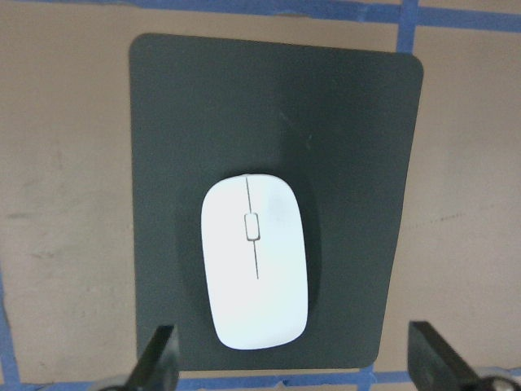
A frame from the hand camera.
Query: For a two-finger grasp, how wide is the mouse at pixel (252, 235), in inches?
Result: 2.4
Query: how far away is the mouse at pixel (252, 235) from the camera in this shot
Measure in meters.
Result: 0.227
